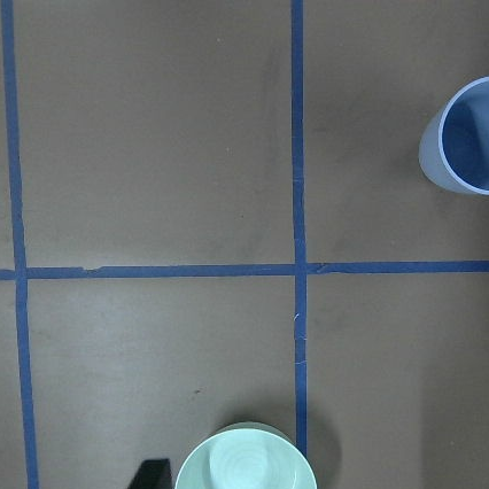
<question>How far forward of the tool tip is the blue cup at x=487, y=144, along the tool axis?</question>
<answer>29.6 cm.</answer>
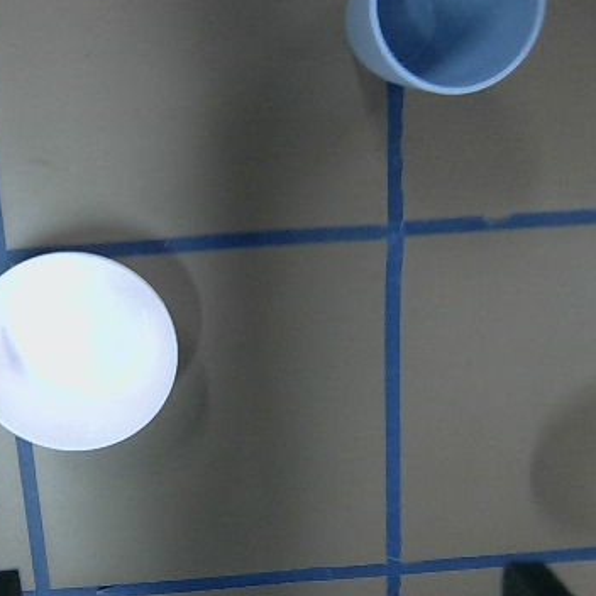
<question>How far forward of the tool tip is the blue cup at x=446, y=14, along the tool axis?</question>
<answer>28.9 cm.</answer>
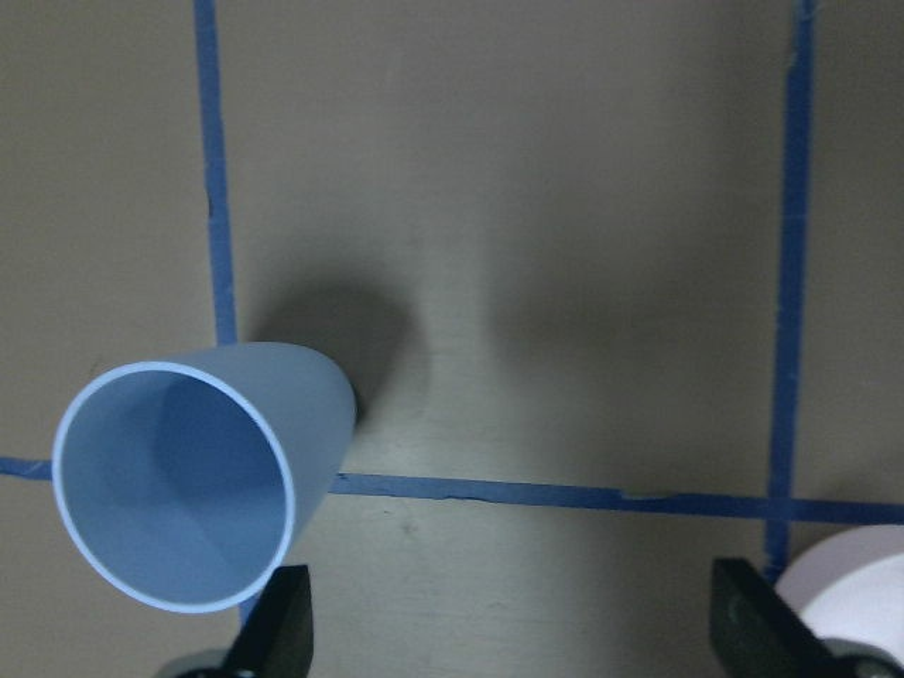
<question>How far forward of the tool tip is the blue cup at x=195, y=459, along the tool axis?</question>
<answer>10.2 cm.</answer>
